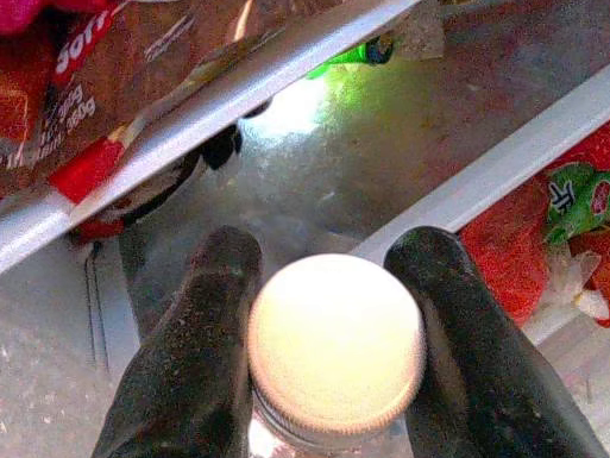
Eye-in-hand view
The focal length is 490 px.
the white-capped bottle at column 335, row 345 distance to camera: 7.5 centimeters
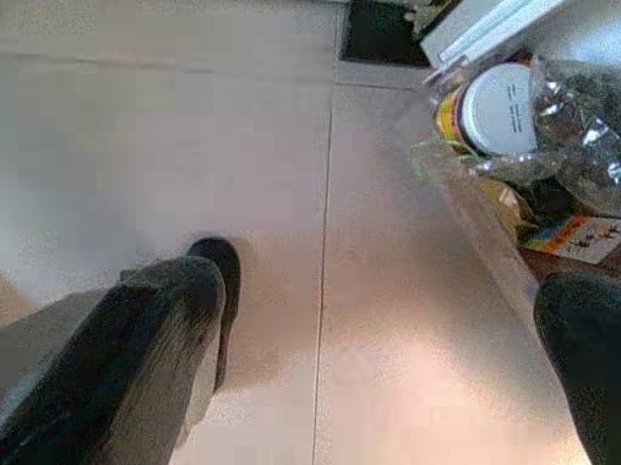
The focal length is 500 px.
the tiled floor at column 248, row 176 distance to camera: 61.5 centimeters
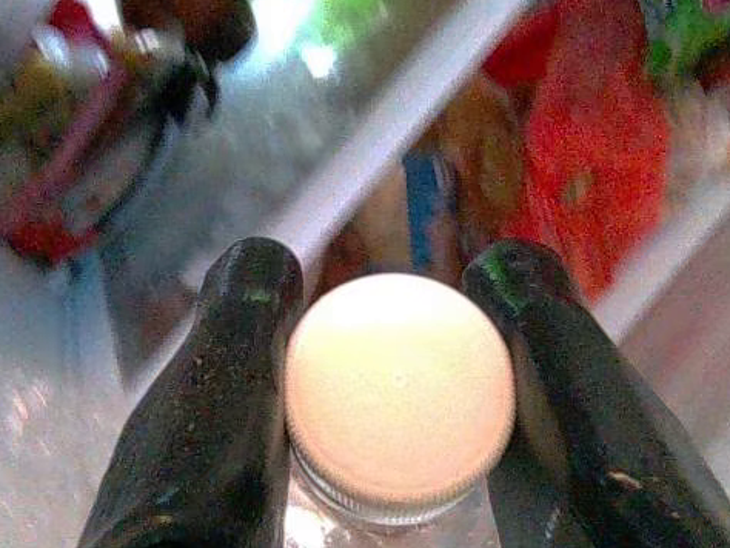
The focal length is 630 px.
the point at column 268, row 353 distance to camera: 7.4 centimeters
